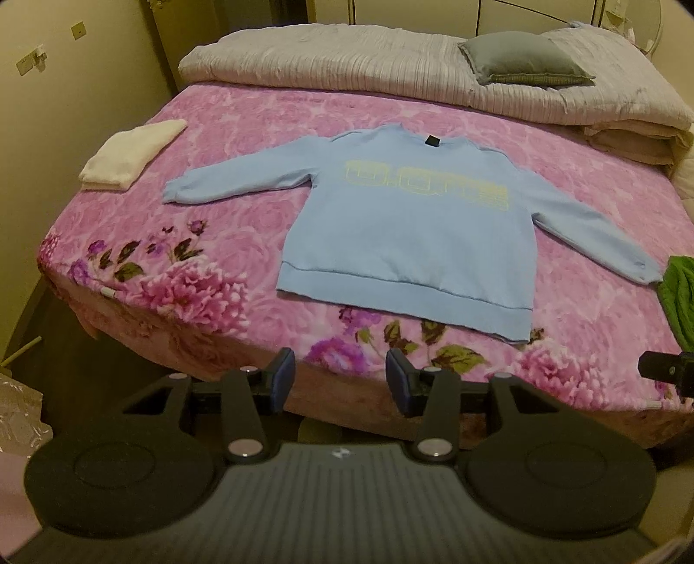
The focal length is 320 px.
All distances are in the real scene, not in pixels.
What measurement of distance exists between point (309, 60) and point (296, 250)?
2.457 ft

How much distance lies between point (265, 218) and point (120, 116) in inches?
68.23

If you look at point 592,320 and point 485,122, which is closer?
point 592,320

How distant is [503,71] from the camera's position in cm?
73.4

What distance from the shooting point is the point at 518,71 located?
0.716 metres

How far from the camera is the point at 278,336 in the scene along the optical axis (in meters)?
0.482

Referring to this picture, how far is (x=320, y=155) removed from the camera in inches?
28.28

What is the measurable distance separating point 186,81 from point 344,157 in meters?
0.940

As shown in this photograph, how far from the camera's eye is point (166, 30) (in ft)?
4.379

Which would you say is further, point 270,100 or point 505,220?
point 270,100

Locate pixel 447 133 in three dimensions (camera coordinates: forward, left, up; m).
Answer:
(0.766, -0.285, 0.397)

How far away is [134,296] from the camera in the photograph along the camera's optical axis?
52.7 cm

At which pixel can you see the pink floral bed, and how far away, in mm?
(243, 203), 651 mm

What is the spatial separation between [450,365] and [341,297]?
0.198 meters

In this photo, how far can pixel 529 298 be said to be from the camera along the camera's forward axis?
470mm

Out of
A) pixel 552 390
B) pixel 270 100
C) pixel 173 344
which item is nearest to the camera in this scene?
pixel 552 390

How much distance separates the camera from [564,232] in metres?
0.554

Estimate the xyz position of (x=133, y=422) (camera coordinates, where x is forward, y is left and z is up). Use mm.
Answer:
(62, 51, -35)
